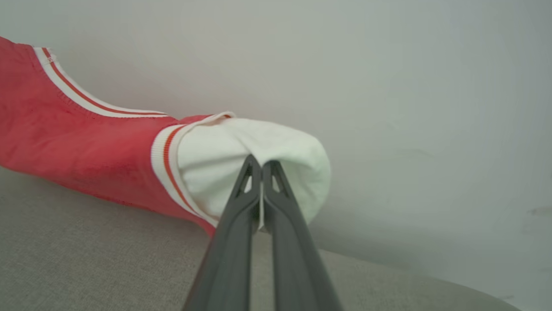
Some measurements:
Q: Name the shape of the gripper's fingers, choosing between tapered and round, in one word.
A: Tapered
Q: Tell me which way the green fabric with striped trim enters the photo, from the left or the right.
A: The fabric with striped trim is red and white, not green, and it enters from the left.
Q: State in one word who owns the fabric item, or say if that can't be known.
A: Unknown
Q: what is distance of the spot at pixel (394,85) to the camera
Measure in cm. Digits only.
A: 29
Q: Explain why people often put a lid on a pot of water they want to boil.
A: A lid traps heat, so the water boils sooner.
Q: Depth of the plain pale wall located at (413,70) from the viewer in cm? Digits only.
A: 28
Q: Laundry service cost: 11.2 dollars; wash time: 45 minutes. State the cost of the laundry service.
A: The laundry service costs 11.2 dollars.
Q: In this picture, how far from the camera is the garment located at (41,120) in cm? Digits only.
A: 19
